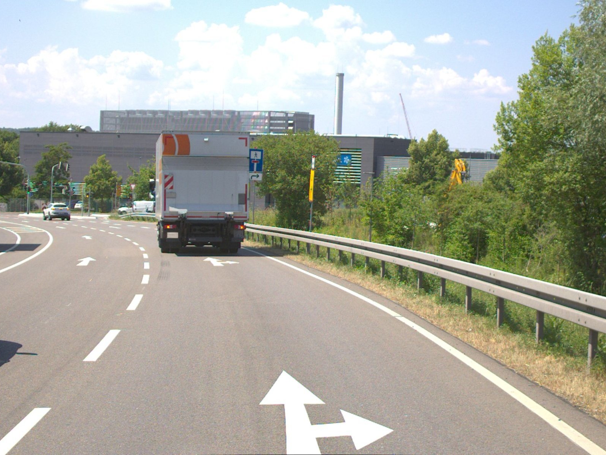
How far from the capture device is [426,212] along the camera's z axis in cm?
7035

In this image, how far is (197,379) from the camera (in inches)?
445

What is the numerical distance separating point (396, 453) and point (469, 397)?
2524 mm

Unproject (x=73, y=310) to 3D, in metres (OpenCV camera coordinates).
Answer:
(-3.21, 1.15, 18.13)

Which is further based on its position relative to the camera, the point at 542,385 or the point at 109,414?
the point at 542,385

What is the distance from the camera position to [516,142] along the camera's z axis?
40.8m

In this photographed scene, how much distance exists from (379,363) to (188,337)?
120 inches

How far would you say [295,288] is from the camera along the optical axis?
2329 cm

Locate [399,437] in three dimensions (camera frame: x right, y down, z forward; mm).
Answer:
(640, 1380, 8590)

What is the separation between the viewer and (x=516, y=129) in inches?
1565

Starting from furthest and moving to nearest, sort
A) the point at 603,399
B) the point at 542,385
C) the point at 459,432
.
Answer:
the point at 542,385 > the point at 603,399 > the point at 459,432

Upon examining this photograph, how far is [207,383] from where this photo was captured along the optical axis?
1108 cm

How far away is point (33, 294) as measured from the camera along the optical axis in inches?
836

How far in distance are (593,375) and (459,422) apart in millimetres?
2919

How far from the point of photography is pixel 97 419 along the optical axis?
942 centimetres

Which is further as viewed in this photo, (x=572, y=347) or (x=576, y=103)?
(x=576, y=103)

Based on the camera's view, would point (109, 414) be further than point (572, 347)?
No

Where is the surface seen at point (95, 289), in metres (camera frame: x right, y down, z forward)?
(-3.60, 1.07, 22.56)

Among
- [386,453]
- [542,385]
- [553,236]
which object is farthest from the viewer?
[553,236]

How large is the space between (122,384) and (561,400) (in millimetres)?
3653

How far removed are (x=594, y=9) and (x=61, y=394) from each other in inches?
1269

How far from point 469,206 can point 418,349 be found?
4995 centimetres

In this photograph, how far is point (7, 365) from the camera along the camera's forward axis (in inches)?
478
